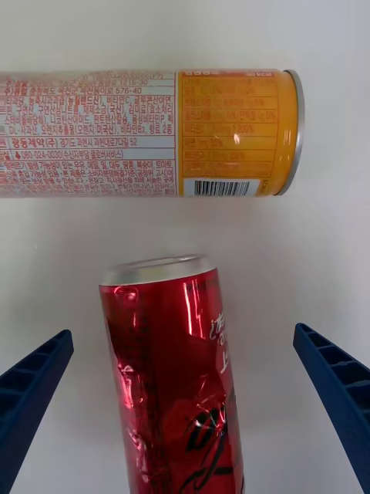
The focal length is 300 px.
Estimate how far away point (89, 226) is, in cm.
16.2
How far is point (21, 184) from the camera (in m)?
0.121
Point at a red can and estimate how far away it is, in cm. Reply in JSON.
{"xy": [174, 370], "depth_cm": 11.3}
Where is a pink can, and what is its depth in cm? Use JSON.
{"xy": [146, 133], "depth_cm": 10.8}
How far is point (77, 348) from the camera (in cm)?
16.4
